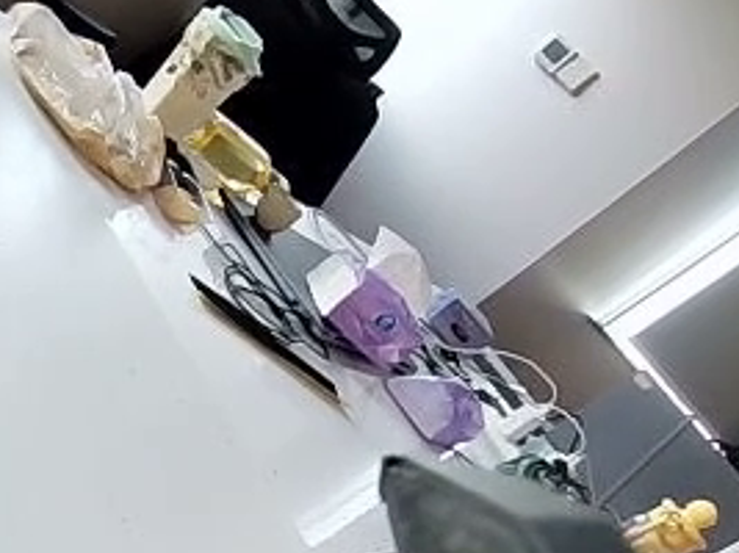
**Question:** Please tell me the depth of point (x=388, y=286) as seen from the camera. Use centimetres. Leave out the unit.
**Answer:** 93.7

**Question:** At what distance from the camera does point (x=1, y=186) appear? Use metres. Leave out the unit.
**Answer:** 0.544

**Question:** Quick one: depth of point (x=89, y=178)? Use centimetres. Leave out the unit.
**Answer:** 69.3

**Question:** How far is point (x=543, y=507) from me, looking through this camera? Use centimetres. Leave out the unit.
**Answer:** 8.1

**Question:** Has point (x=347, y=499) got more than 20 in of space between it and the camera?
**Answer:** yes

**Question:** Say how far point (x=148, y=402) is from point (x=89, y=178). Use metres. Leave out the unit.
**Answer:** 0.268

